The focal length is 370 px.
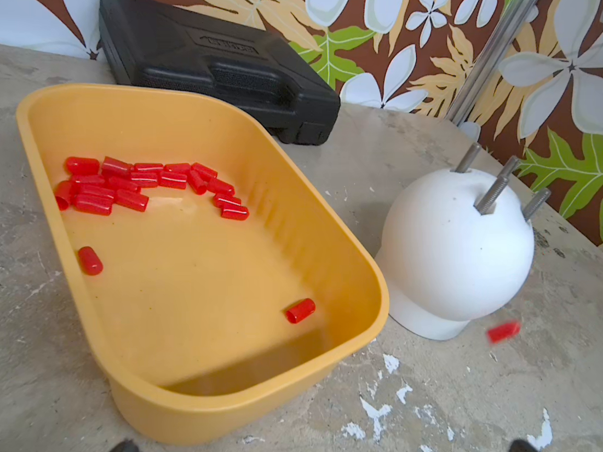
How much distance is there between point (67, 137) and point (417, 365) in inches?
11.81

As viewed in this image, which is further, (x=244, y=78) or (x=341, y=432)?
(x=244, y=78)

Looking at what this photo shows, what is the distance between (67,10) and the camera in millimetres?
449

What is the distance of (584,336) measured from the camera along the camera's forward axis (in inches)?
14.94

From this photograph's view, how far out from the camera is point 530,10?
0.732 meters

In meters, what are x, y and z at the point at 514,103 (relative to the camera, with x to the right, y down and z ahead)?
(0.453, -0.240, 0.766)

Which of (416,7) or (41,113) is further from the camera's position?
(416,7)

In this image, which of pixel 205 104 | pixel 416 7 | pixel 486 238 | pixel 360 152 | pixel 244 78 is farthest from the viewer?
pixel 416 7

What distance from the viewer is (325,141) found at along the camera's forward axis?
0.482m

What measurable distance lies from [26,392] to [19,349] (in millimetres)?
24

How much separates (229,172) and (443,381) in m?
0.247

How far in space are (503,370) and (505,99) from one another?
0.664m

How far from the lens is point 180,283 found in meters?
0.256

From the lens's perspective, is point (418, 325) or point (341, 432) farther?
point (418, 325)

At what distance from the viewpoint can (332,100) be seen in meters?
0.447

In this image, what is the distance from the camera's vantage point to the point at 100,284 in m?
0.236

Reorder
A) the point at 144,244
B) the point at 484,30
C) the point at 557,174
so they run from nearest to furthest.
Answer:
the point at 144,244, the point at 557,174, the point at 484,30

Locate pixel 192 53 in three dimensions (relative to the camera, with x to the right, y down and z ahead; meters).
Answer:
(-0.106, -0.159, 0.388)

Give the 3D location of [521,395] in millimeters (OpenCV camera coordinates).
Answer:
(185, 134, 287)

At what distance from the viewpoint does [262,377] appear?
22.4 centimetres

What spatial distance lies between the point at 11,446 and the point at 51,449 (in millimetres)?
16

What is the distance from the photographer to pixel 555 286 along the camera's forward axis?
0.438 meters

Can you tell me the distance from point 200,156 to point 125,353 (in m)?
0.185
